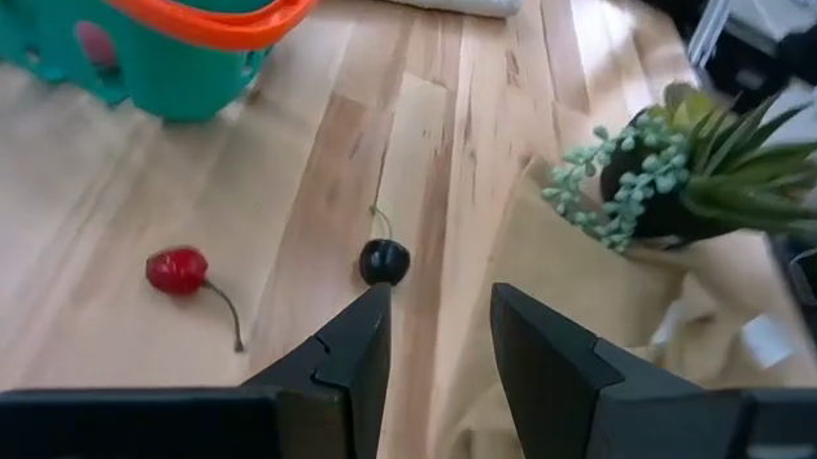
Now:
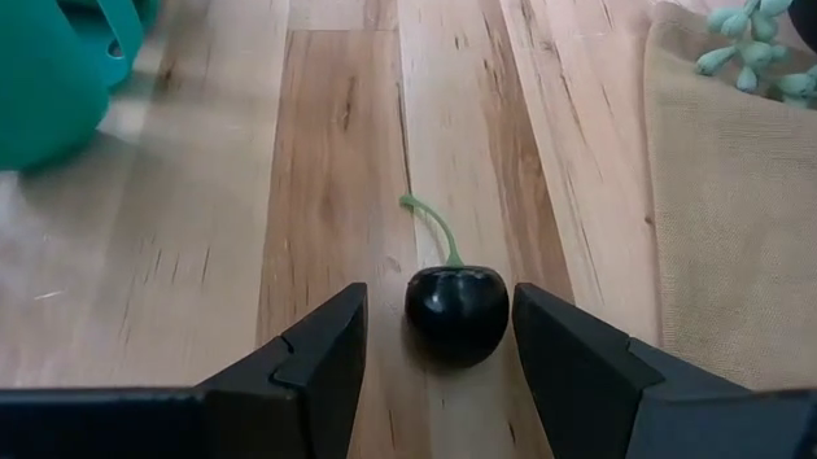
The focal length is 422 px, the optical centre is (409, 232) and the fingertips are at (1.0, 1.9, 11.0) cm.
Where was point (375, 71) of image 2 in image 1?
[374, 134]
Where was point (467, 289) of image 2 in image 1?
[393, 254]
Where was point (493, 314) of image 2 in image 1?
[402, 266]
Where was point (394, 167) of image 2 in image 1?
[371, 188]
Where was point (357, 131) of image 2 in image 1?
[356, 162]
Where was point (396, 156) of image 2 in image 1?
[373, 182]
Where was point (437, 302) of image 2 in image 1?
[377, 256]
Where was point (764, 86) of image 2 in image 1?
[567, 213]
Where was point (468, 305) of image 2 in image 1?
[392, 258]
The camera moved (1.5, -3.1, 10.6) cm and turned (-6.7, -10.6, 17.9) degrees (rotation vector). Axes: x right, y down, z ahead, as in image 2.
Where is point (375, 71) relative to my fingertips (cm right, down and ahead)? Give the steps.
Same point in image 1: (374, 134)
Lens distortion: small
Without the rotation = (374, 134) rotated by (6.7, 10.6, -17.9) degrees = (414, 86)
Shift in x = 414 - 375 = 39 px
Pixels from centre = 414 - 409 = 5 px
Depth = (focal length · move right - pixels from centre · move ahead) / shift = (422 · 1.5 - 5 · 10.6) / 39 = (633 - 53) / 39 = 580 / 39 = 14.9 cm
Right of the camera = (x - centre x) · depth / focal length = (375 - 409) · 14.9 / 422 = -1.2 cm
Down from the camera = (y - centre y) · depth / focal length = (71 - 232) · 14.9 / 422 = -5.7 cm
Offset = (right, down, depth) - fingertips = (-1.2, -5.7, 14.9) - (1.0, 1.9, 11.0) = (-2.2, -7.6, 3.9) cm
Is that point where the fingertips would close? no
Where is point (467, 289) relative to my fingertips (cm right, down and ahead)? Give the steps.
Same point in image 1: (393, 254)
Lens distortion: small
Without the rotation = (393, 254) rotated by (6.7, 10.6, -17.9) degrees = (470, 197)
Shift in y = 197 - 289 = -92 px
Pixels from centre = 197 - 232 = -35 px
Depth = (focal length · move down - pixels from centre · move ahead) / shift = (422 · (-3.1) - (-35) · 10.6) / (-92) = (-1308.2 - (-371)) / (-92) = -937.2 / (-92) = 10.2 cm
Right of the camera = (x - centre x) · depth / focal length = (467 - 409) · 10.2 / 422 = 1.4 cm
Down from the camera = (y - centre y) · depth / focal length = (289 - 232) · 10.2 / 422 = 1.4 cm
Offset = (right, down, depth) - fingertips = (1.4, 1.4, 10.2) - (1.0, 1.9, 11.0) = (0.4, -0.5, -0.8) cm
Is that point where the fingertips would close? yes
